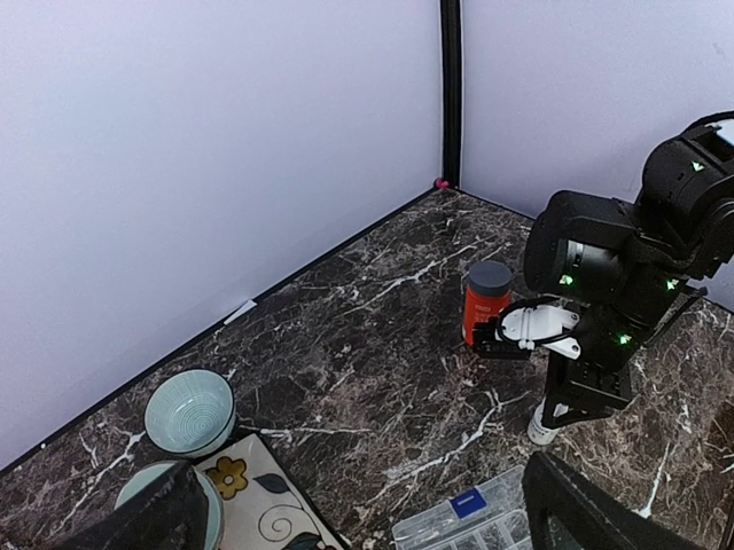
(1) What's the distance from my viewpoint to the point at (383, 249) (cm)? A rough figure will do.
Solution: 68 cm
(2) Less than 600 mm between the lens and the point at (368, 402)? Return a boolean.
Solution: true
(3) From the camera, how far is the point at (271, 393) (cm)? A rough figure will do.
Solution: 47 cm
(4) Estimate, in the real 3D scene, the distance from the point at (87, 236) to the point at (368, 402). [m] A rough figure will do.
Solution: 0.40 m
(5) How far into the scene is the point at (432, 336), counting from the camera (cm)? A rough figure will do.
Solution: 52 cm
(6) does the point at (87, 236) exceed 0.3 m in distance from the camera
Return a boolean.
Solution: true
